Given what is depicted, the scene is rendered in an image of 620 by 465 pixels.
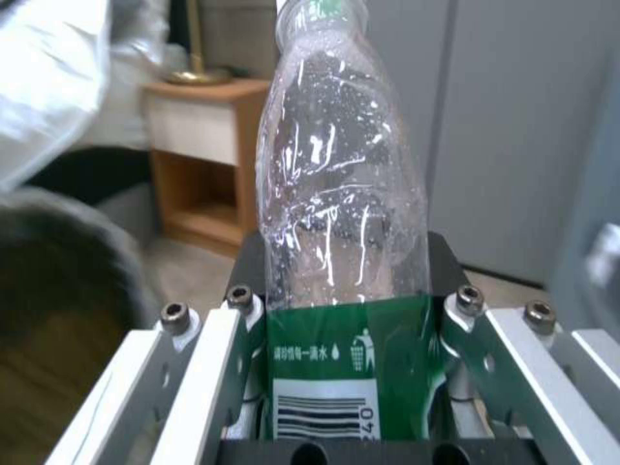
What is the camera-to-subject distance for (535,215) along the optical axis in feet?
2.964

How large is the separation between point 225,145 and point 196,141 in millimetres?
105

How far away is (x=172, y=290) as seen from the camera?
100.6 cm

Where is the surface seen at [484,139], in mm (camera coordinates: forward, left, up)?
(905, -501, 199)

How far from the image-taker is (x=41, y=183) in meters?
0.826

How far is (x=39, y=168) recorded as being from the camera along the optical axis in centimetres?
80.9

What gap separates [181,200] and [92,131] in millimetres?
396

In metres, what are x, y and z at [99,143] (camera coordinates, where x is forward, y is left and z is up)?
(0.955, 0.645, 0.202)

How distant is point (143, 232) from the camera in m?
1.160

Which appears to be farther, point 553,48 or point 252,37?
point 252,37

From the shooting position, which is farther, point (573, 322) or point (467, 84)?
point (467, 84)

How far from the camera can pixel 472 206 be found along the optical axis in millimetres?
981

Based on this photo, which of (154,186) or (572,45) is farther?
(154,186)

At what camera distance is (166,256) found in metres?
1.150

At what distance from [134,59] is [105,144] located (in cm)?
22.9

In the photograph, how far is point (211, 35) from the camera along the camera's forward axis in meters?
1.223

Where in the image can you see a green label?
(352,349)

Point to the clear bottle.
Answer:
(345, 193)

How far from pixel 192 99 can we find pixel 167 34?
16.88 inches
